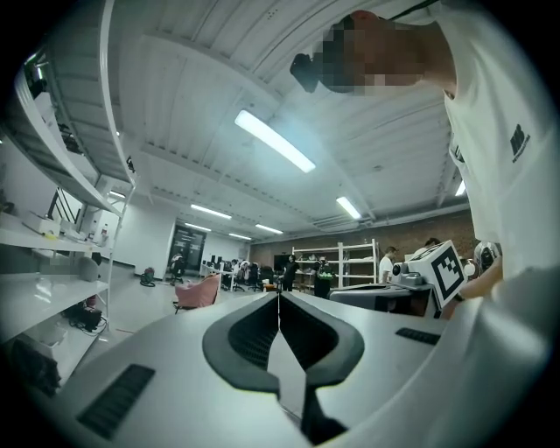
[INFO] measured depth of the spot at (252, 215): 5.0m.
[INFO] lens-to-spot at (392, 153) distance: 1.6m.
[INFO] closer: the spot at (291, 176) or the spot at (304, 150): The spot at (304, 150).
